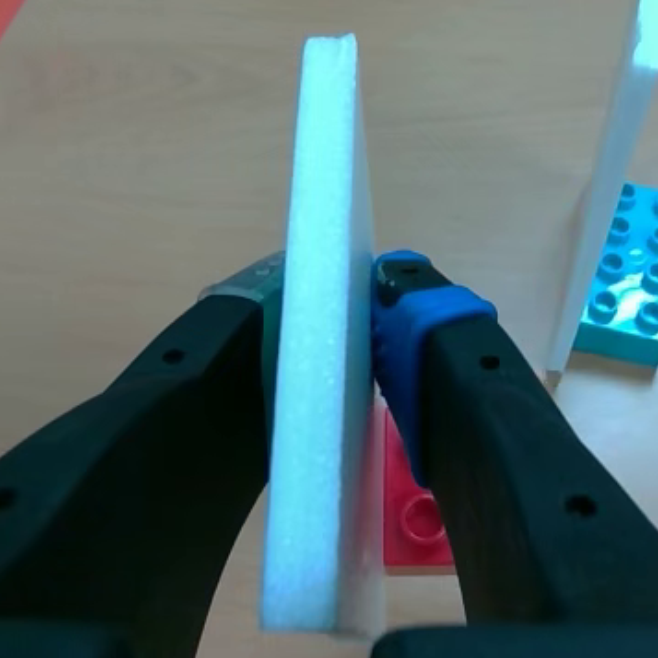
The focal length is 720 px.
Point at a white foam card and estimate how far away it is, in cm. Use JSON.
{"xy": [316, 434], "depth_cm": 8.1}
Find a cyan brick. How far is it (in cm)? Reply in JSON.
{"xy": [633, 303], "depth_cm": 25.0}
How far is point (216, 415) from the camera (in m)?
0.094
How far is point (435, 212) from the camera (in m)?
0.307
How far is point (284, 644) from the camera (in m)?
0.222
